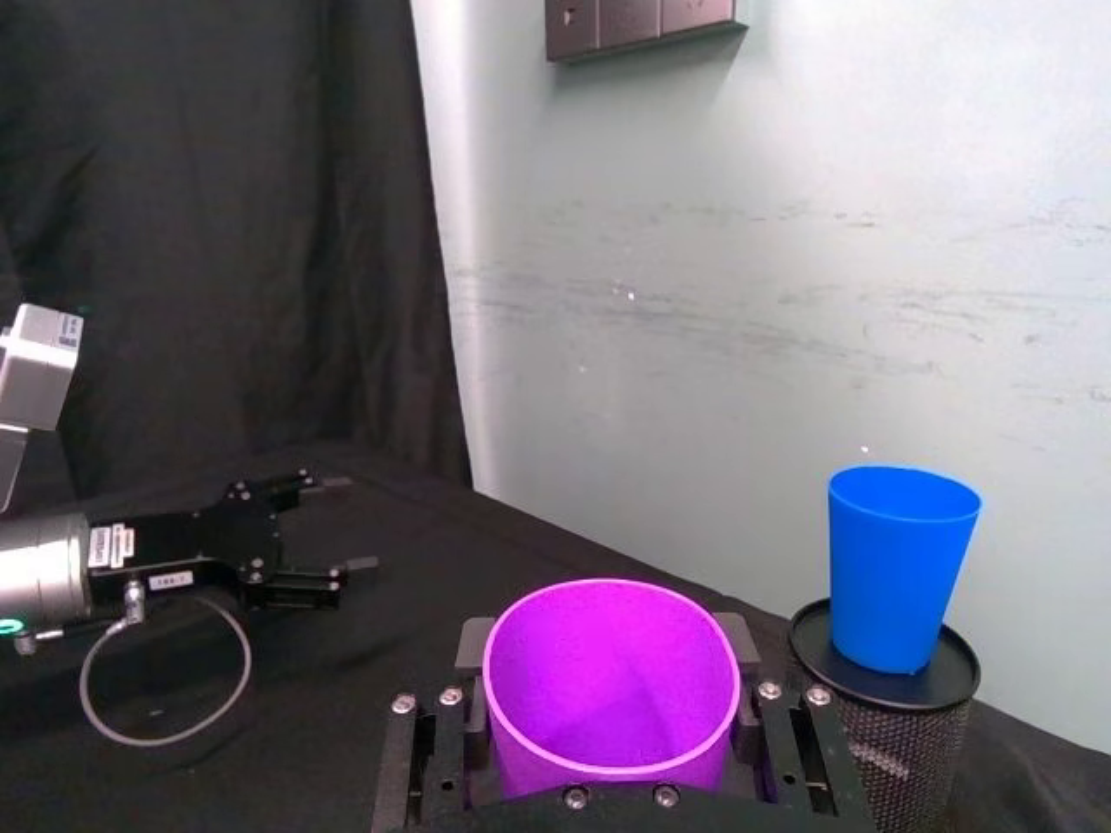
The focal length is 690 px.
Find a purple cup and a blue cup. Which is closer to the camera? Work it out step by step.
Purple cup: pixel (611, 677), depth ≈ 16.6 cm
Blue cup: pixel (900, 521), depth ≈ 27.9 cm
Comparison: 16.6 < 27.9
Closer to the camera: purple cup
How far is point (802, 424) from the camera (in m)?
0.779
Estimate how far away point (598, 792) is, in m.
0.104
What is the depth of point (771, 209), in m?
0.742
